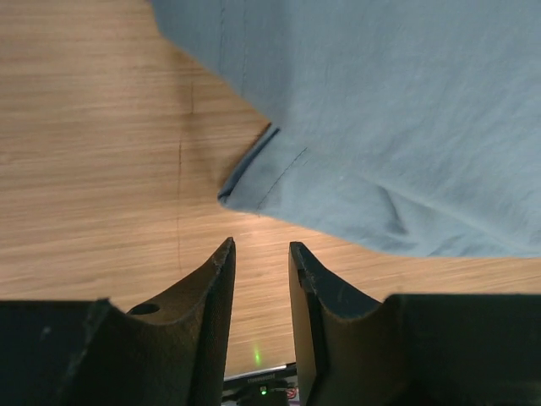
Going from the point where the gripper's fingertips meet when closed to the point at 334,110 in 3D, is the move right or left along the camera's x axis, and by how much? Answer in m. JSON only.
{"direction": "right", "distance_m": 0.029}

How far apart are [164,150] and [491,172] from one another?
0.179 metres

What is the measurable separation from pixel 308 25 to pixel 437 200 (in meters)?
0.137

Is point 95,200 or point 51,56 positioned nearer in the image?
point 51,56

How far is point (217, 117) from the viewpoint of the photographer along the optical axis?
126 millimetres

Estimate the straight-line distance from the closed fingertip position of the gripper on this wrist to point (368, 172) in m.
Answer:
0.064

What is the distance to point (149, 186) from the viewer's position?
0.144 metres

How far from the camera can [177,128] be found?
126 millimetres

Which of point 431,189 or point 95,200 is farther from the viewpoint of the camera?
point 431,189

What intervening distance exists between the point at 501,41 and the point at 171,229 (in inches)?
6.48

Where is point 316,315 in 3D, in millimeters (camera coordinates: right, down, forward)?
(10, 24, 70)

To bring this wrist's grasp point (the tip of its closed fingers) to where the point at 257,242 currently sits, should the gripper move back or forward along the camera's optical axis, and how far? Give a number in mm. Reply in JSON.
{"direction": "forward", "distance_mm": 44}

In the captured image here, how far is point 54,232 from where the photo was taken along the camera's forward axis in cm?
15.3

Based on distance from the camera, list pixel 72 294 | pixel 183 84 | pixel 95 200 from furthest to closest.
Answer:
pixel 72 294 > pixel 95 200 > pixel 183 84

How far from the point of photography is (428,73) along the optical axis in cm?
13.1

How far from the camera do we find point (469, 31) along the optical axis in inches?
4.76

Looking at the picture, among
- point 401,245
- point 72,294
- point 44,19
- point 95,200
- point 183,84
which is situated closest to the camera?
point 44,19

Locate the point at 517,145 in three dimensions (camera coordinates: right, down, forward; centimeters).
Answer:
(13.3, -3.2, 17.7)

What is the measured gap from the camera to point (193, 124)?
0.414ft

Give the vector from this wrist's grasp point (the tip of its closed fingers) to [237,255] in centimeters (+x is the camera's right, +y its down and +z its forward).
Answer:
(-1.7, 1.2, 4.9)

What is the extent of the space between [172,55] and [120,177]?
57 mm

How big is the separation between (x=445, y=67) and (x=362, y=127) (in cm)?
3.9

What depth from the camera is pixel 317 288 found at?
0.090m

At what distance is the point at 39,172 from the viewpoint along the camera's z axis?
12.7 cm

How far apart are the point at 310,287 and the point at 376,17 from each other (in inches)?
3.57

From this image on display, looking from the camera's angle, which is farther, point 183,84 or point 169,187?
point 169,187

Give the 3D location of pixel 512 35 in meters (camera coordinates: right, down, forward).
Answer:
(0.092, -0.065, 0.126)
